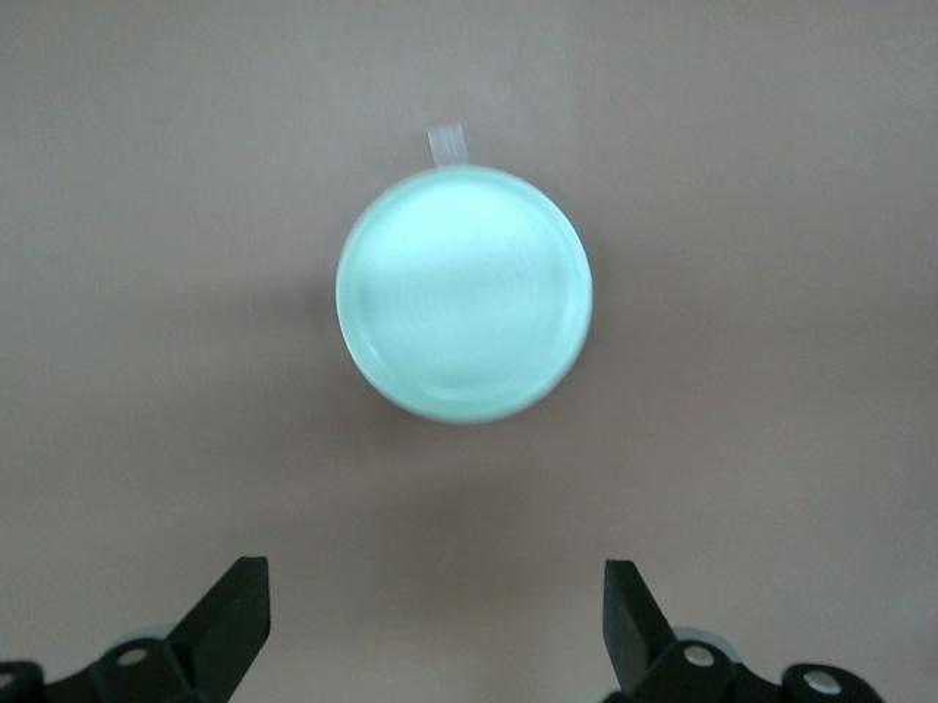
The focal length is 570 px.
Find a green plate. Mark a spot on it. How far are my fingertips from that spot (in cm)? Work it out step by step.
Where the fingertips would meet: pixel (437, 572), depth ≈ 16.4 cm
Green plate: pixel (463, 284), depth ≈ 41.7 cm
Ahead = object depth − fingertip depth = 41.7 − 16.4 = 25.3 cm
Right of the fingertips ≈ 0.3 cm
Down from the fingertips ≈ -11.6 cm
Total distance = √(ahead² + right² + down²) = √(25.3² + 0.3² + (-11.6)²) = 27.8 cm
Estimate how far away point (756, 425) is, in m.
0.475
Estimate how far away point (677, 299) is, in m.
0.439
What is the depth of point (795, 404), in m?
0.473
